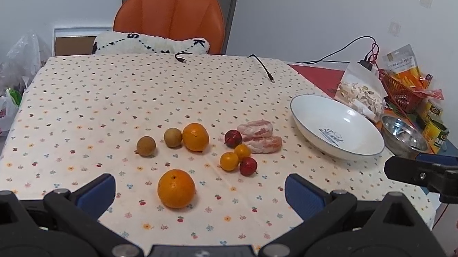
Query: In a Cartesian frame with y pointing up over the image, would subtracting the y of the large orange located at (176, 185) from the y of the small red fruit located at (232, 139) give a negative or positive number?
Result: Positive
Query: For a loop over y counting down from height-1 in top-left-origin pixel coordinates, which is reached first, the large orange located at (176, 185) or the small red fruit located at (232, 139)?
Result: The large orange
